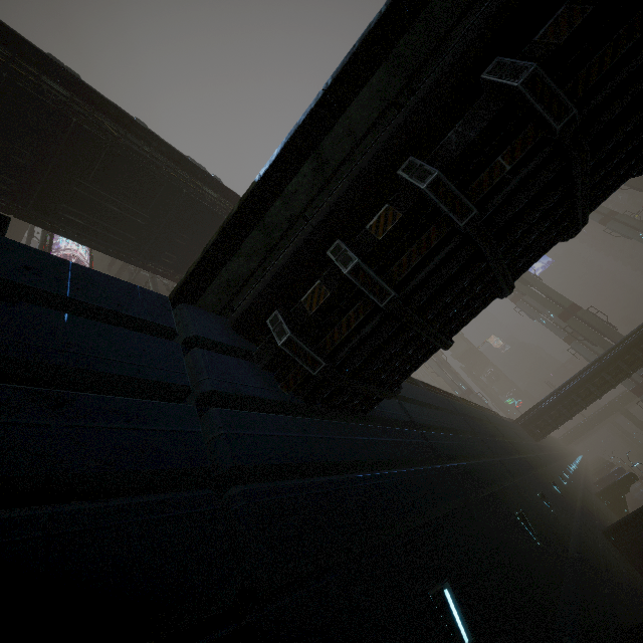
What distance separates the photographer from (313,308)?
441 centimetres

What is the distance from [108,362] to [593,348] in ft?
178

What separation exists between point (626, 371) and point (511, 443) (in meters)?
15.5

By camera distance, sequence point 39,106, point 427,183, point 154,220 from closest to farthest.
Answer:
point 427,183 < point 39,106 < point 154,220

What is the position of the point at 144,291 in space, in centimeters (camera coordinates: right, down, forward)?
(-232, -39, 421)

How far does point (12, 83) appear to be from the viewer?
1005cm

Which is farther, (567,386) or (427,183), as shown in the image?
(567,386)

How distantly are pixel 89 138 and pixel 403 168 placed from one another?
13.1m

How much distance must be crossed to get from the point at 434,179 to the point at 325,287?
1854 mm

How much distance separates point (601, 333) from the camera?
3369 cm

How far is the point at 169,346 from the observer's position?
3.76 metres

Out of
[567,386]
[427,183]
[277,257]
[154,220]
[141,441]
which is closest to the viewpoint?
[141,441]

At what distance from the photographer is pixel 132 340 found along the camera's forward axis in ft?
11.2

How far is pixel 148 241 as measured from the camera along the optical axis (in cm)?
1501

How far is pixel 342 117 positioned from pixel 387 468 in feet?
18.0

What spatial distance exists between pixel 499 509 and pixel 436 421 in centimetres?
257

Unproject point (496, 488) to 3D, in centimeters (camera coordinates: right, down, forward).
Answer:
(495, 473, 909)

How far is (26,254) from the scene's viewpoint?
328 cm

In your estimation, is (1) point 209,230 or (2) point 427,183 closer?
(2) point 427,183

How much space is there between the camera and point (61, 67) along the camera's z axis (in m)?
10.8

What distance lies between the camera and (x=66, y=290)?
3293 millimetres

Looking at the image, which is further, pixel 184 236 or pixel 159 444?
pixel 184 236

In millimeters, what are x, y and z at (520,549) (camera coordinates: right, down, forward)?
(4546, 5187, 7328)
